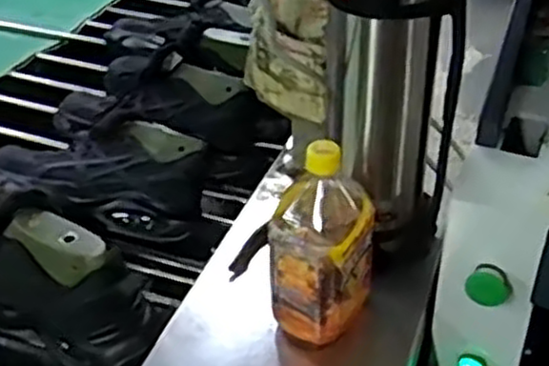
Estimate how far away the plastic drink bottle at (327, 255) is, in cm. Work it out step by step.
Endpoints: (321, 139), (321, 346)
Real size ≈ 19.0 cm
Size in pixels = 346 - 139 = 207 px
Focal length ≈ 750 px
Depth = focal length × real size / size in pixels = 750 × 19.0 / 207 = 68.8 cm
